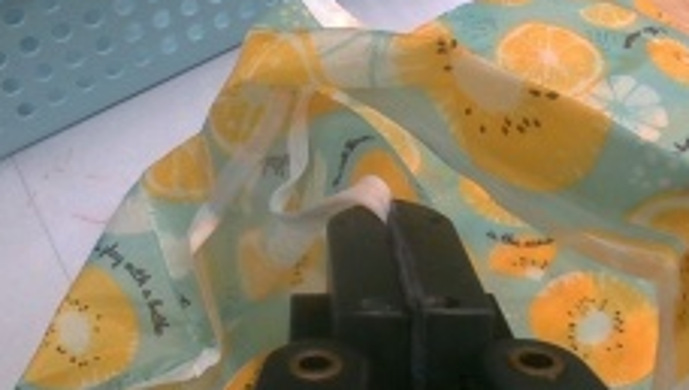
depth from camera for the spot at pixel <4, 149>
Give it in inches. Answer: 12.1 inches
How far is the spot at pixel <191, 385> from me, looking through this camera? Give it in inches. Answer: 8.6 inches
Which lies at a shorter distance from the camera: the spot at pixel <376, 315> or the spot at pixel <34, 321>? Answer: The spot at pixel <376, 315>
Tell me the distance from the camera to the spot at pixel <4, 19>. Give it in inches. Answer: 10.4 inches
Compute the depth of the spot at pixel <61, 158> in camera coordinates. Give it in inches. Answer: 12.2 inches
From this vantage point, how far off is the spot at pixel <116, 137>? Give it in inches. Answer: 12.5 inches
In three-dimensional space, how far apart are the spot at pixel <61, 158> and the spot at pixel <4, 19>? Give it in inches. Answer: 2.8 inches
